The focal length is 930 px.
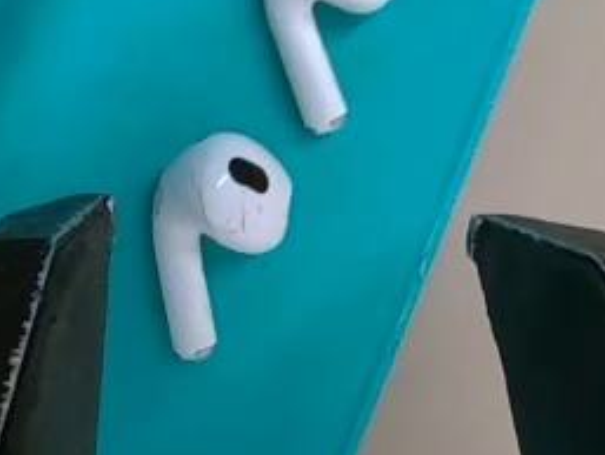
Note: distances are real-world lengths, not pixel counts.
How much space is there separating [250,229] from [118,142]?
2.3 cm

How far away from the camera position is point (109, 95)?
0.130 meters

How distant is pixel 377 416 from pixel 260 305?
0.024 m

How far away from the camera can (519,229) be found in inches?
3.91

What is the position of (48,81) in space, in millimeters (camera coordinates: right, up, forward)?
(-35, 20, 126)

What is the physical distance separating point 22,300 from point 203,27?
0.233 feet

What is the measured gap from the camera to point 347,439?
0.139 metres

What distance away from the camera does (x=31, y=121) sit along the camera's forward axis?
126 mm

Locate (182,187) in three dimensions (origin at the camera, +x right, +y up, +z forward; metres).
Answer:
(-0.017, 0.006, 0.129)

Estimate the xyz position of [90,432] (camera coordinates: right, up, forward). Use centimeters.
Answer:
(-2.2, -2.1, 9.5)

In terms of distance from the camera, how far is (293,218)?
13.8 cm

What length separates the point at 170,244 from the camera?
0.131m

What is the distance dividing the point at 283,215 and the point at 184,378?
2.8 centimetres

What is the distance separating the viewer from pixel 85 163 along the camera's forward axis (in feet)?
0.427

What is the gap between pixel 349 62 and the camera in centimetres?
13.9

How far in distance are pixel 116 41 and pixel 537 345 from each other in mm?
72

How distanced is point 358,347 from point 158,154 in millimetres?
41

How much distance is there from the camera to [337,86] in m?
0.136
